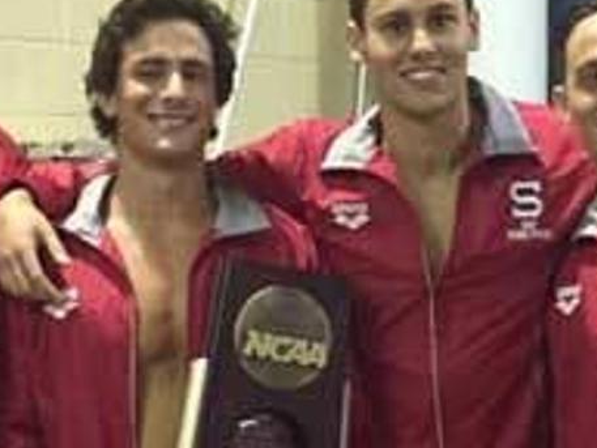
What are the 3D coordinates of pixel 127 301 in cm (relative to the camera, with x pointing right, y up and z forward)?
(-22, -10, 202)

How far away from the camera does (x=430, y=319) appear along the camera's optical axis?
6.98 ft

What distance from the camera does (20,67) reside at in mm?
3698

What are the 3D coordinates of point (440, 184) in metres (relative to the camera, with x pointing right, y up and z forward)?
(0.20, 0.05, 2.22)

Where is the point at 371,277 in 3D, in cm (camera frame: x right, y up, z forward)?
(10, -7, 215)

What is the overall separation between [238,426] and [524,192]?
20.2 inches

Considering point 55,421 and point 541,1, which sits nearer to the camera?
point 55,421

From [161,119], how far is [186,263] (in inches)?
7.5

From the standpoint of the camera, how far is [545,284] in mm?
2139

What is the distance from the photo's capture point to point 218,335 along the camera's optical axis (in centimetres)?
197

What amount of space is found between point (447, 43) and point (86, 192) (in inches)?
20.6

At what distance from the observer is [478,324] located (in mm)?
2121

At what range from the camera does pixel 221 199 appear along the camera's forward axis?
212 cm

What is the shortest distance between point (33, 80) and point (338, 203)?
171cm

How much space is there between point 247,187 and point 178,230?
13 cm

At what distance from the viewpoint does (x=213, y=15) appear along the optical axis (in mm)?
2139

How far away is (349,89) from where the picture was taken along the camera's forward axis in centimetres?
491

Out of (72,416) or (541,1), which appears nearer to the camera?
(72,416)

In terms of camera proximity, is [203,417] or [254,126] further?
[254,126]

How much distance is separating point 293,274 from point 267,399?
0.53 feet

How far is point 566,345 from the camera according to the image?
2.02 meters
